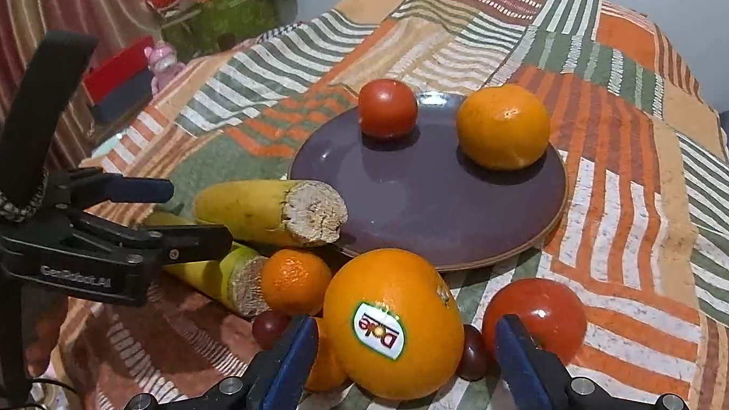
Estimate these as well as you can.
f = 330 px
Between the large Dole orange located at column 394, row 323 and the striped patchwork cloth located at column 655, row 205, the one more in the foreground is the large Dole orange.
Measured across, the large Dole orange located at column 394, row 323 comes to 4.8 cm.
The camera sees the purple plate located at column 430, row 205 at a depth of 21.2 cm.
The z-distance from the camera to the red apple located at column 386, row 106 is 23.0 cm.
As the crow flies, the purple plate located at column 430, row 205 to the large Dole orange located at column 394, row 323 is 12.0 cm.
